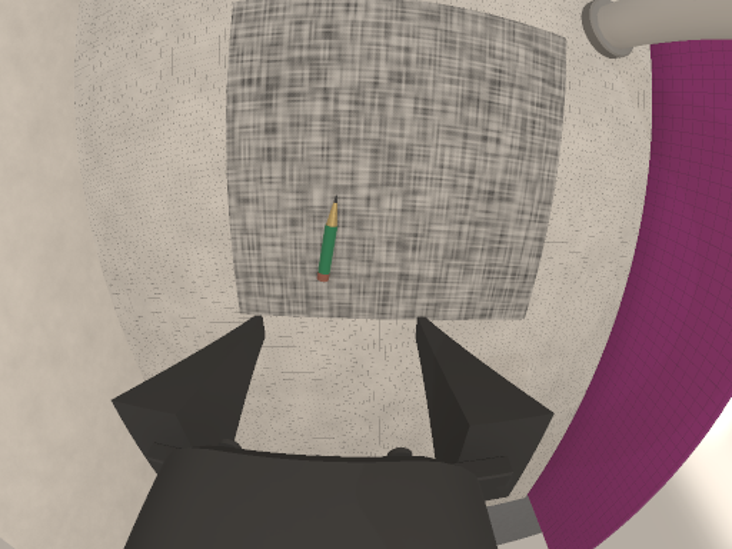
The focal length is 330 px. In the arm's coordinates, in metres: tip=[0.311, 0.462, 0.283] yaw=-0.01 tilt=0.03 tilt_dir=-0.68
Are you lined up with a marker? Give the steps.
Marker: pixel (328, 243)
Where the gripper would land: (348, 202)
Offset right in the image ≈ -0.024 m
Offset up in the image ≈ -0.046 m
Image right, in the arm's axes = (cos(yaw), sin(yaw)) = (cos(-0.01), sin(-0.01)) = (1.000, -0.010)
Image up, in the arm's axes = (-sin(yaw), cos(yaw)) = (0.010, 1.000)
Move = offset right × image right + offset up × image up = -0.024 × (1.000, -0.010) + (-0.046) × (0.010, 1.000) = (-0.024, -0.046) m
New position = tip + move = (0.311, 0.462) + (-0.024, -0.046) = (0.287, 0.416) m
Distance to move = √((-0.024)² + (-0.046)²) = 0.052 m
Lined up (within 0.02 m)? 0.052 ≥ 0.02, so no
